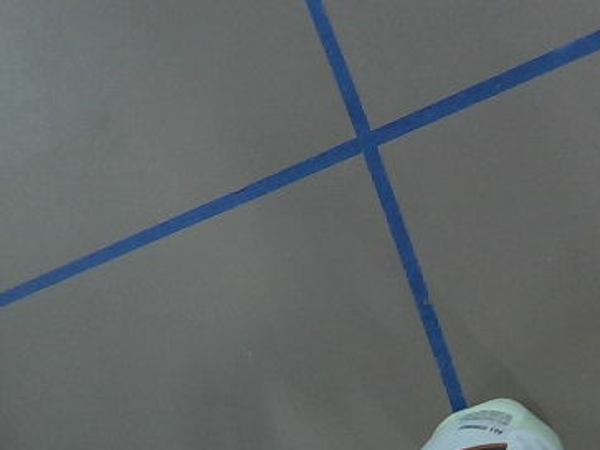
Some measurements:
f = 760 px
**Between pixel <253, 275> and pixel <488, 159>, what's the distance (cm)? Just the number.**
17.1

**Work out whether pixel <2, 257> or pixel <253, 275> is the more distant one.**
pixel <2, 257>

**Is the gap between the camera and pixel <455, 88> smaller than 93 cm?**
yes

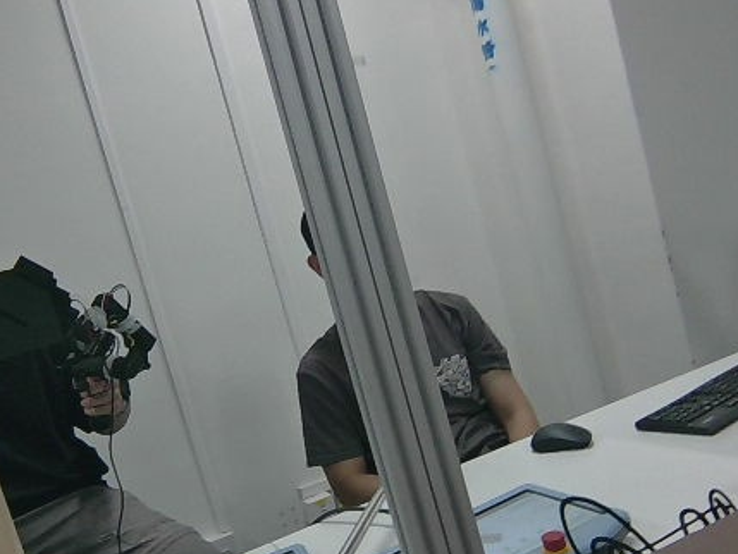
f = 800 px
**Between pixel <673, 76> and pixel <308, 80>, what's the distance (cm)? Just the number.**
213.1

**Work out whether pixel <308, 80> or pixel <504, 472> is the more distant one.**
pixel <504, 472>

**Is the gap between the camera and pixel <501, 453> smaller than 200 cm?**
yes

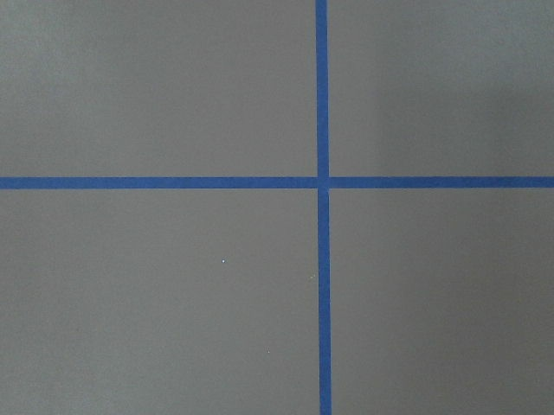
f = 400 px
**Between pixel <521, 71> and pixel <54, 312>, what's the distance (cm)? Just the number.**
46.1

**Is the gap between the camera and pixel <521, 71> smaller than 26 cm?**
no

